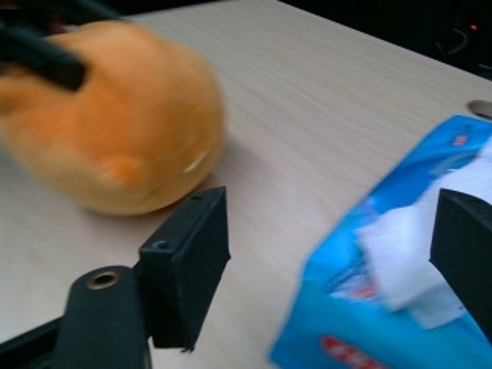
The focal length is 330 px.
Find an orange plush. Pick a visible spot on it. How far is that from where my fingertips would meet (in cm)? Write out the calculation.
Where the fingertips would meet: pixel (324, 210), depth ≈ 11.2 cm
Orange plush: pixel (117, 154), depth ≈ 19.0 cm
Ahead = object depth − fingertip depth = 19.0 − 11.2 = 7.8 cm
Right of the fingertips ≈ -11.2 cm
Down from the fingertips ≈ -2.6 cm
Total distance = √(ahead² + right² + down²) = √(7.8² + (-11.2)² + (-2.6)²) = 13.9 cm
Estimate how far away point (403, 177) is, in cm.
19.5
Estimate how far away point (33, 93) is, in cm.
18.5
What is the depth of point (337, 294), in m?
0.139
